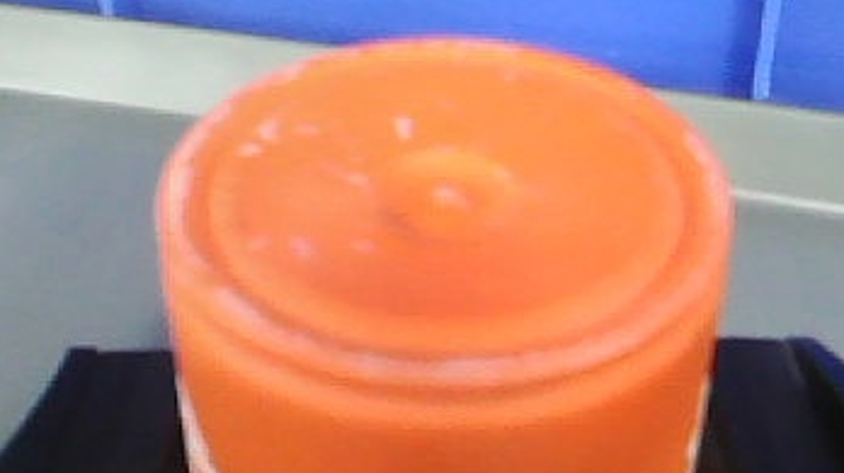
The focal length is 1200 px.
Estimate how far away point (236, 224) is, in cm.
8.3
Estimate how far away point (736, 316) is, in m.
0.206
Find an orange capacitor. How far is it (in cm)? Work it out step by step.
Pixel: (445, 253)
Opposite edges: (183, 379), (706, 379)
Span in pixels = 706 - 183 = 523 px
Physical span ≈ 3.5 cm
Depth = focal length * physical span / span in pixels = 1200 * 3.5 / 523 = 8.0 cm
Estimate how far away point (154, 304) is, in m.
0.210
